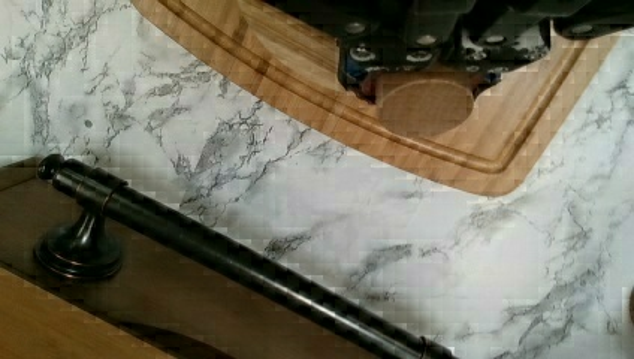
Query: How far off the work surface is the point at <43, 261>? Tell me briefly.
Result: Its height is 0.102 metres.
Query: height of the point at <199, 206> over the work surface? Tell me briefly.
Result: It's 0.000 metres up.
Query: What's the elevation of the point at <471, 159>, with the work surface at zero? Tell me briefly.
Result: It's 0.018 metres up.
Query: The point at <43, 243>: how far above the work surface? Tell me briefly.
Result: Its height is 0.094 metres.
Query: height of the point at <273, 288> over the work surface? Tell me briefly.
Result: Its height is 0.085 metres.
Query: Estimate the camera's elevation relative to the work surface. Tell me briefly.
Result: It's 0.327 metres up.
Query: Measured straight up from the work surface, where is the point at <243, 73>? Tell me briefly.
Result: Its height is 0.019 metres.
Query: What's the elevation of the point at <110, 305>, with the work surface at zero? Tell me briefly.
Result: It's 0.106 metres up.
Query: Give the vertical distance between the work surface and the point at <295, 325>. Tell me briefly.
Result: Its height is 0.037 metres.
